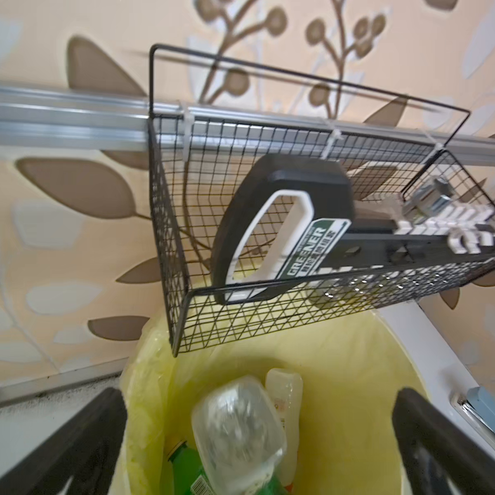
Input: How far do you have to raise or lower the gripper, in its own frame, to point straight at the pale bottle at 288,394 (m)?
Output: Move 0.252 meters down.
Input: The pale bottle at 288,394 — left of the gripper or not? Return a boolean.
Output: False
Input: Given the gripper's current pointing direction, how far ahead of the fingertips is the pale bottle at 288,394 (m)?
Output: 0.189 meters or so.
